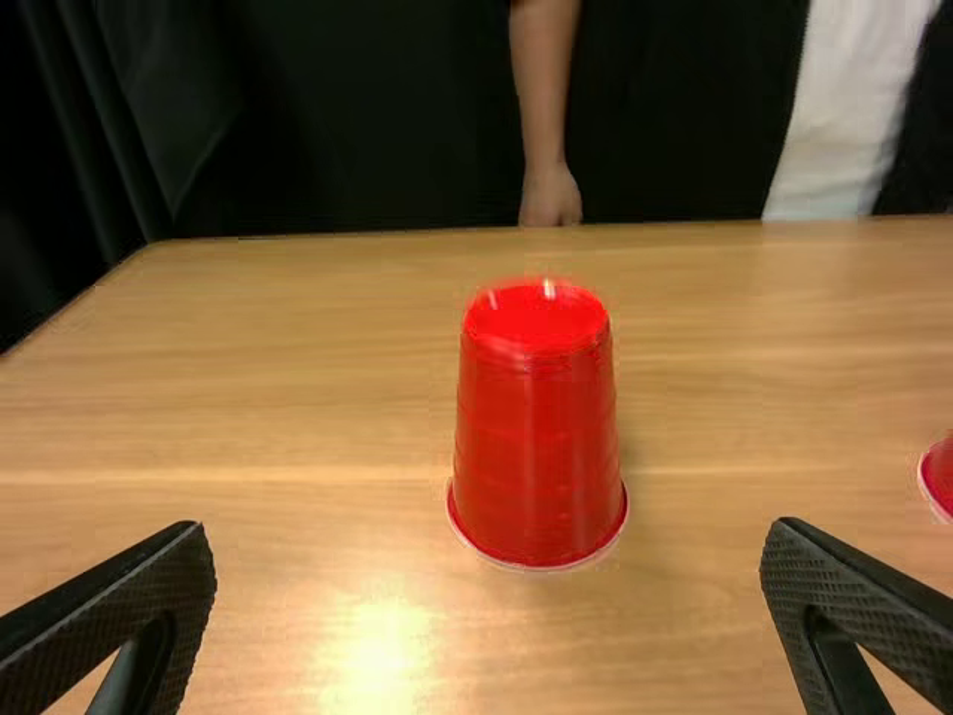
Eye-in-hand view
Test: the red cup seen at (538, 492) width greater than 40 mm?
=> yes
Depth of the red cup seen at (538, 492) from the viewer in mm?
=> roughly 252 mm
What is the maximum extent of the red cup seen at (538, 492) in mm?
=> roughly 131 mm
